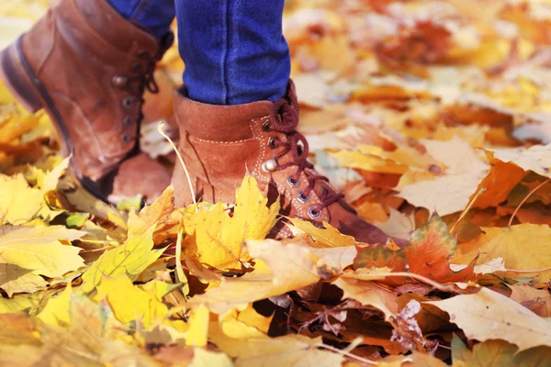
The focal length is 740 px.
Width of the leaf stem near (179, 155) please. 0.4 cm
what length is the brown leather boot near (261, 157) 28.2 cm
